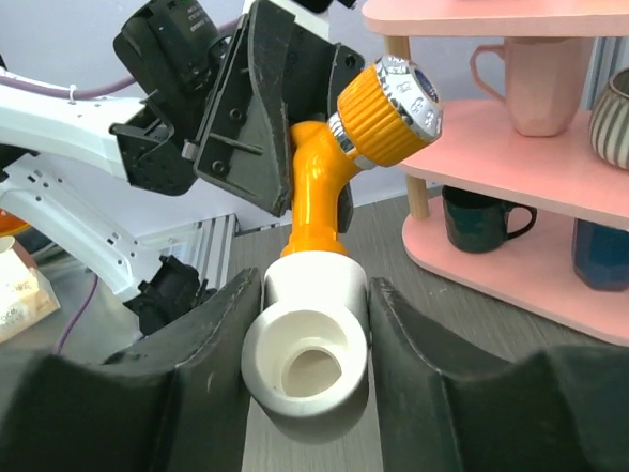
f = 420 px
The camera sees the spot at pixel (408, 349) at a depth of 8.2 cm.
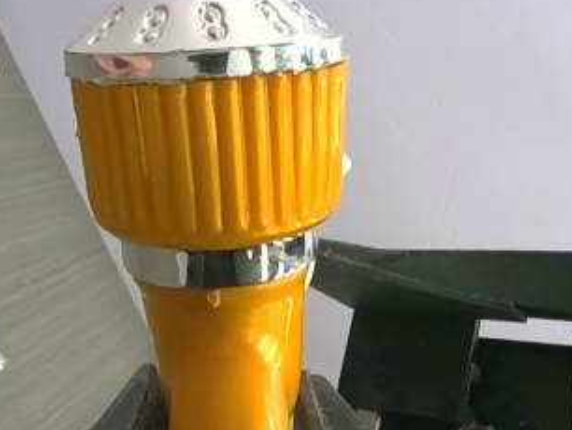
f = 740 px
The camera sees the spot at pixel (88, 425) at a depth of 63.6 cm.
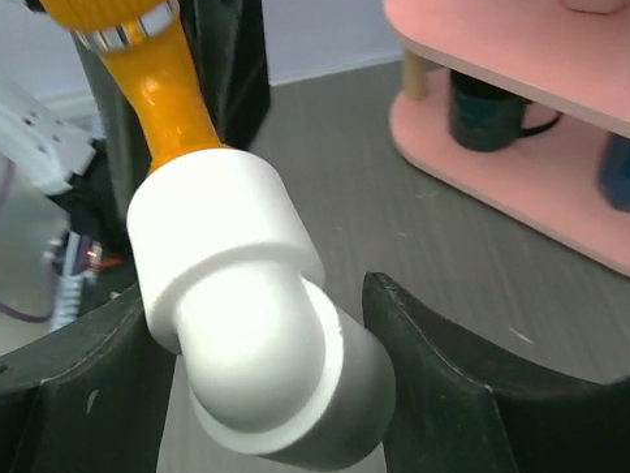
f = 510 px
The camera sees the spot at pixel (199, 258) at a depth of 9.9 cm.
